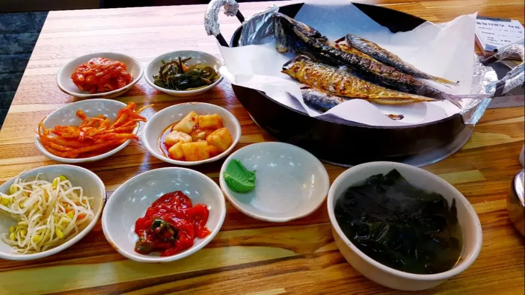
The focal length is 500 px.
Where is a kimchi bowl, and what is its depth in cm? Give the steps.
Position in the image: (75, 121)
Edges: (34, 142), (125, 106)
Apparent span = √((125 - 34)² + (142 - 106)²) = 98 px
True span ≈ 11.7 cm
Distance = focal length × true span / apparent span = 500 × 11.7 / 98 = 59.7 cm
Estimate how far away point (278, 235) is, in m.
0.489
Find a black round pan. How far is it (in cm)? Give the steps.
Position in the image: (349, 133)
Edges: (236, 95), (467, 137)
Apparent span = √((467 - 236)² + (137 - 95)²) = 235 px
True span ≈ 25.1 cm
Distance = focal length × true span / apparent span = 500 × 25.1 / 235 = 53.4 cm
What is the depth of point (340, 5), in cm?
73.2
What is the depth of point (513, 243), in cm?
48.4
